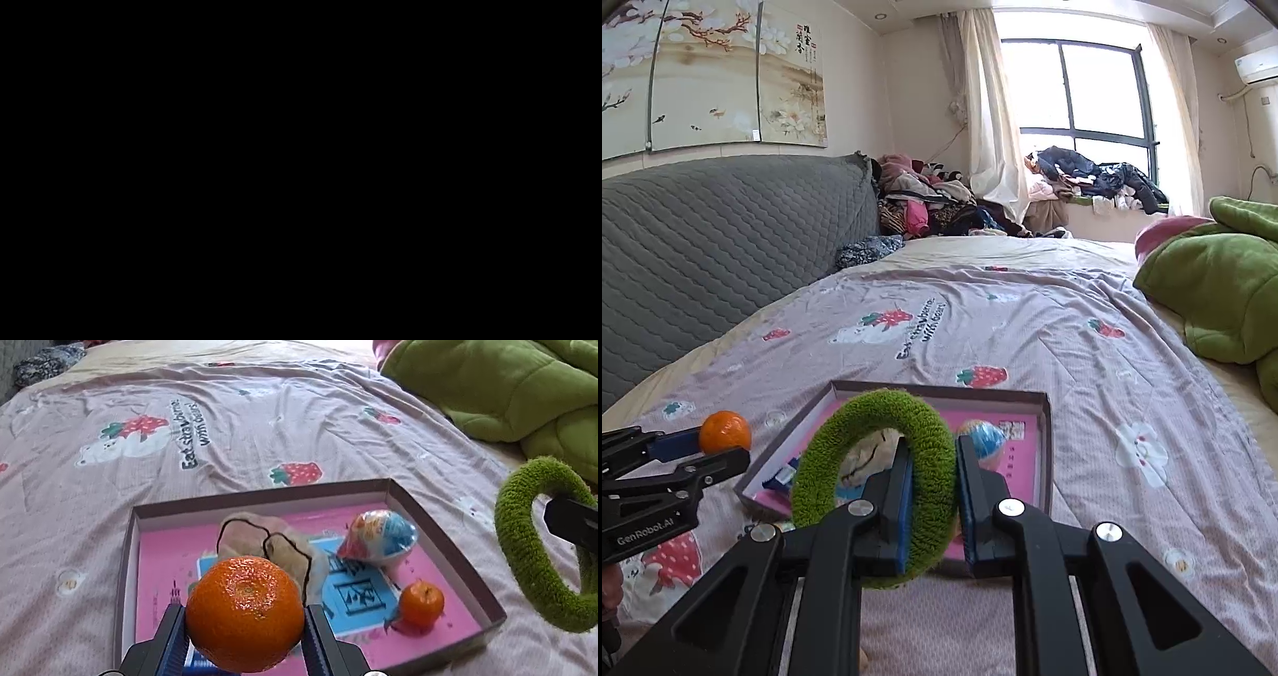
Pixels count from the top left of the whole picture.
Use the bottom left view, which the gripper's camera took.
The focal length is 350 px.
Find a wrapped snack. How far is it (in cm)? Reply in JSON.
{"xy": [378, 537], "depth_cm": 28.5}
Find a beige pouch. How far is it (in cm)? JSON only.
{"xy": [270, 544], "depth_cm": 27.8}
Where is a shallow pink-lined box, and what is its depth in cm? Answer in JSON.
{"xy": [451, 599], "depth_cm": 27.4}
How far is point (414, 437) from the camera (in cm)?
54.9
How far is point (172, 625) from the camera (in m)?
0.104
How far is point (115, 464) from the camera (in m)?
0.466
